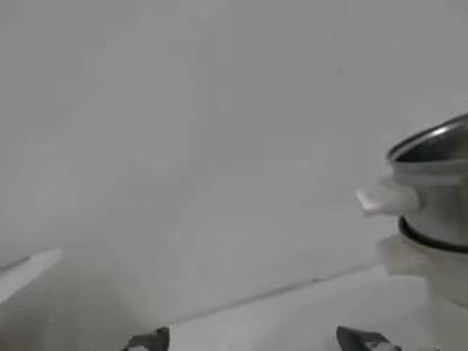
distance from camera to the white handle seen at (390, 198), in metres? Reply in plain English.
The distance from the camera to the white handle seen at (390, 198) is 0.361 m.
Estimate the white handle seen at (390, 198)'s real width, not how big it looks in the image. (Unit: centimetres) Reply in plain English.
Edge to edge, the white handle seen at (390, 198) spans 5.5 cm.
